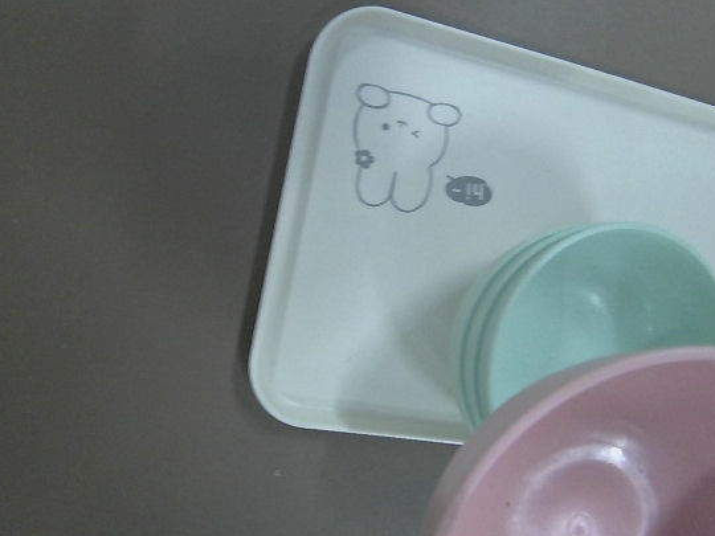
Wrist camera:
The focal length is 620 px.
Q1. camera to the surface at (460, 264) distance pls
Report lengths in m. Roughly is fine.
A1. 0.35 m

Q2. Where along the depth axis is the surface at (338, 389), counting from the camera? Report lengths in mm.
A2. 337 mm

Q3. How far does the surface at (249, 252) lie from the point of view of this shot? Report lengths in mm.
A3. 323 mm

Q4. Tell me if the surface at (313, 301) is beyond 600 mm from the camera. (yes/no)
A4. No

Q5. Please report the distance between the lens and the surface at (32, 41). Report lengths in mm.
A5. 296 mm

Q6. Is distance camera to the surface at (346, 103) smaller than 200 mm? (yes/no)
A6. No

